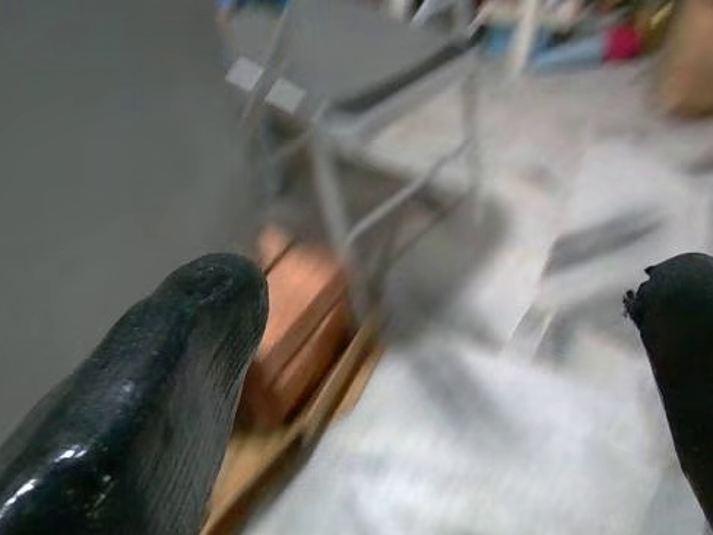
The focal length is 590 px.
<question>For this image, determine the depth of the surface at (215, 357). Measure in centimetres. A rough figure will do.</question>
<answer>roughly 8 centimetres</answer>
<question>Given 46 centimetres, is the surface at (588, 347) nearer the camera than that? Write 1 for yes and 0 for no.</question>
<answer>0</answer>
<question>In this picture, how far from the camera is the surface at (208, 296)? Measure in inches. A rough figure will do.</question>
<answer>roughly 3 inches</answer>
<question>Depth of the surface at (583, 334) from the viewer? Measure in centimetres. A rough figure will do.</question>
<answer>roughly 105 centimetres</answer>
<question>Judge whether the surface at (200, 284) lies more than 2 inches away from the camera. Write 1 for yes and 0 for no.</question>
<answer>1</answer>
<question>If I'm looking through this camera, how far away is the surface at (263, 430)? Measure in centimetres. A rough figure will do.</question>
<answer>roughly 91 centimetres</answer>
